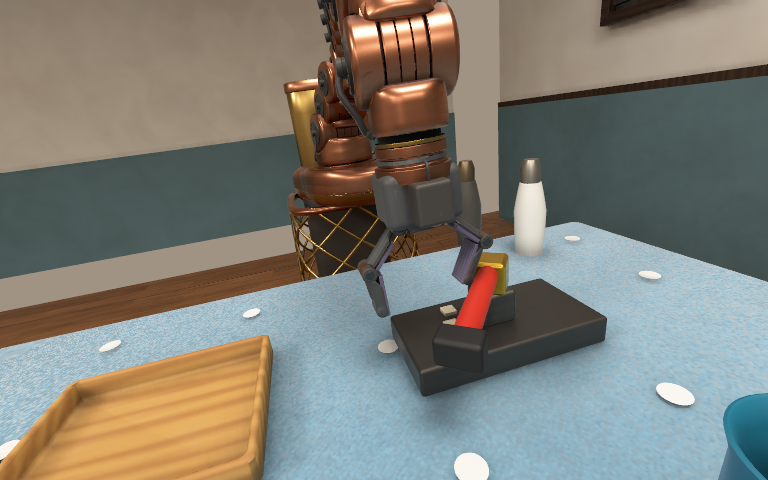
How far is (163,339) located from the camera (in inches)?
19.62

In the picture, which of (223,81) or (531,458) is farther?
(223,81)

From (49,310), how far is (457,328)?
344.4cm

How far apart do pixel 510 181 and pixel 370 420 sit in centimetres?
295.6

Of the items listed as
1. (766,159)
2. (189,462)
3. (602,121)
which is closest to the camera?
(189,462)

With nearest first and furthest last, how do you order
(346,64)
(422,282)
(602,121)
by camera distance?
1. (346,64)
2. (422,282)
3. (602,121)

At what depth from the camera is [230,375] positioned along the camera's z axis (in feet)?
1.29

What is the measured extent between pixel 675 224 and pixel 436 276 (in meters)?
1.78

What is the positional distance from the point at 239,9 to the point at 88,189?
7.622 feet

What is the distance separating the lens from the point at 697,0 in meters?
1.44

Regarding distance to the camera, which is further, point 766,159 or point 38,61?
point 38,61

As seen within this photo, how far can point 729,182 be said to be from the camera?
1.45 meters

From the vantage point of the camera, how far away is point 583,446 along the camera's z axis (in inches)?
10.58

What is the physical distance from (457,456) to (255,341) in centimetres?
26.7

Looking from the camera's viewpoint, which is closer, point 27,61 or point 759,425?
point 759,425

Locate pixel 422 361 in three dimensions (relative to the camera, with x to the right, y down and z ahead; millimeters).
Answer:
(39, 122, 337)

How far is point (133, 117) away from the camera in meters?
3.29

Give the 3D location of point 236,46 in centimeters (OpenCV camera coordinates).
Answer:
(-146.2, -191.8, 333.1)

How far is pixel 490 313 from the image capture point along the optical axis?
367 millimetres

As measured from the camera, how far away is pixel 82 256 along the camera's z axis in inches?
138.49

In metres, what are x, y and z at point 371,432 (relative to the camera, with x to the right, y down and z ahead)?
(-0.011, 0.175, 0.305)

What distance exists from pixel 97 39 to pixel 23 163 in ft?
4.49

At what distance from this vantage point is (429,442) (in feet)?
0.95
